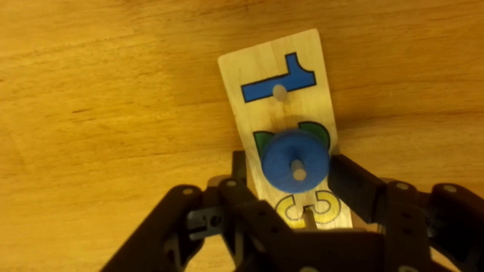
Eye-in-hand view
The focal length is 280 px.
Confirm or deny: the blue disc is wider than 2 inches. No
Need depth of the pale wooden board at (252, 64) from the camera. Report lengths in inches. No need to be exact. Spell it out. Six inches
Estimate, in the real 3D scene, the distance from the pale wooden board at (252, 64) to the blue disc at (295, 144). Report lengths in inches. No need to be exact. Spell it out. Two inches
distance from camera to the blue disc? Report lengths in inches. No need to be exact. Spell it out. Six inches
